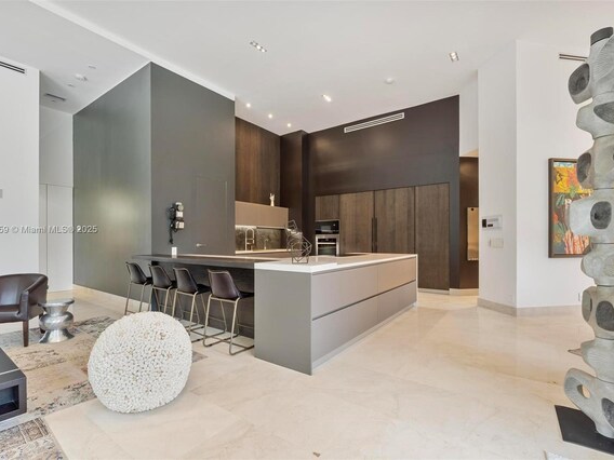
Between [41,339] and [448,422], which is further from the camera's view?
[41,339]

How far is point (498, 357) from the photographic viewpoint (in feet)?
10.7

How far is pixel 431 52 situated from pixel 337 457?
590 centimetres

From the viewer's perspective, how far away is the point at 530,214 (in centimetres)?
505

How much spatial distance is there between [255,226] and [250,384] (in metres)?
5.69

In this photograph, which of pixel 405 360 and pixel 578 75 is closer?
pixel 578 75

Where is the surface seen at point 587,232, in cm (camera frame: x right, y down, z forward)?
(183, 2, 202)

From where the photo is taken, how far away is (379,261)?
4171 mm

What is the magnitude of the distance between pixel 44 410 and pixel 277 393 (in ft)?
5.66

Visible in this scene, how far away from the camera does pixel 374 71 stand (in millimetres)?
5855

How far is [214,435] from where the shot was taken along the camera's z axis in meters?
1.97

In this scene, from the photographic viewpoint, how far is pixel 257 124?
852 centimetres

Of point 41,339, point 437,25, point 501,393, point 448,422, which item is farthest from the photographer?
point 437,25

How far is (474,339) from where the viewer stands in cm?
387

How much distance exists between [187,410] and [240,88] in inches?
236

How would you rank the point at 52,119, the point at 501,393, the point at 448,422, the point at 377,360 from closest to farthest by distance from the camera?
the point at 448,422
the point at 501,393
the point at 377,360
the point at 52,119

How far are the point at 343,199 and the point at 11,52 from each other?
7.02 m

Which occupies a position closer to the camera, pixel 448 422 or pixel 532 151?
pixel 448 422

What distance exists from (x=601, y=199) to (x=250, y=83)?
5926 millimetres

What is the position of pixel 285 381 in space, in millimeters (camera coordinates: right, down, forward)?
(-188, 1348, 2727)

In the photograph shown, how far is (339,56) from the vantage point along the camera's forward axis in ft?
17.6

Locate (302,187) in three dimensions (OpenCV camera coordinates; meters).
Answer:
(-0.15, -1.24, 8.95)

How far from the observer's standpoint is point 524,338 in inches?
154
